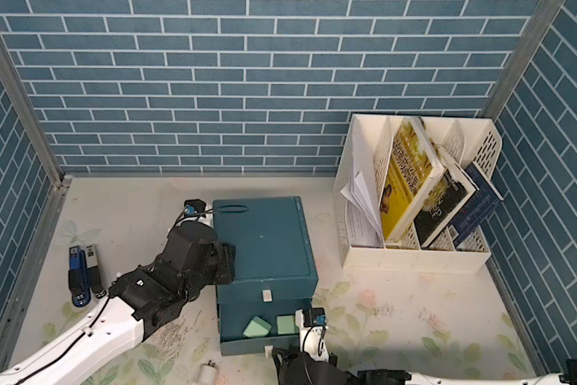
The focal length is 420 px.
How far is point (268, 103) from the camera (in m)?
1.08
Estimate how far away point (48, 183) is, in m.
1.26
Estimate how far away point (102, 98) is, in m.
1.08
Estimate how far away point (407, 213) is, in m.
0.99
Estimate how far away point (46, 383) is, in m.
0.44
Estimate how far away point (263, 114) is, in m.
1.11
